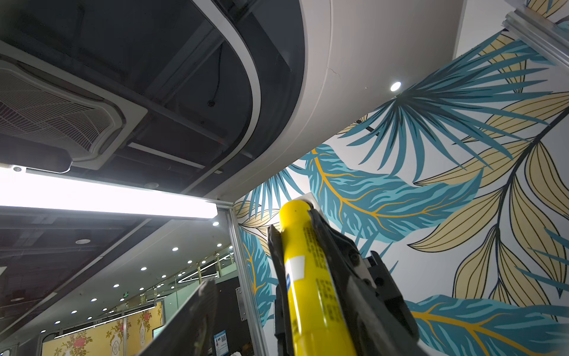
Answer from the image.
sideways + vertical offset from gripper axis to the stick at (308, 277)
Report lengths in cm. Answer: 1.3 centimetres to the right and 0.4 centimetres up
I'd like the distance from the camera to the stick at (308, 277). Report lengths in cm. Answer: 9.5 centimetres
